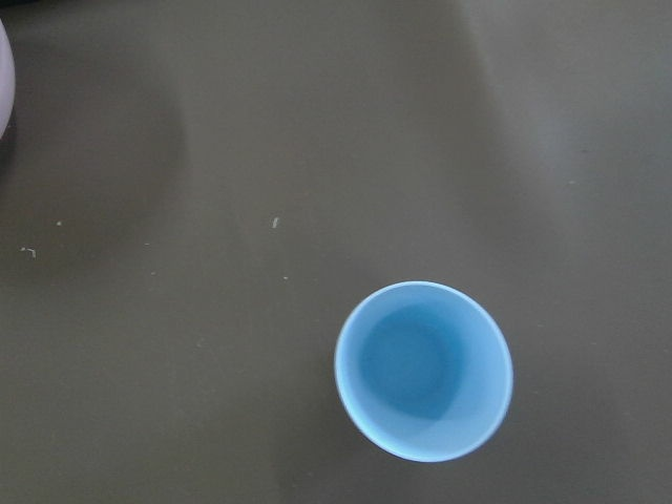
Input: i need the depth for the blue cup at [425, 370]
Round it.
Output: The blue cup at [425, 370] appears at a camera distance of 26 cm.
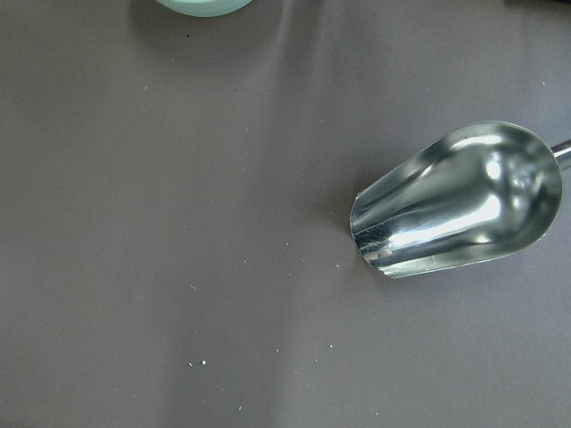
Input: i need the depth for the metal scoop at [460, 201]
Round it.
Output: The metal scoop at [460, 201] appears at a camera distance of 30 cm.
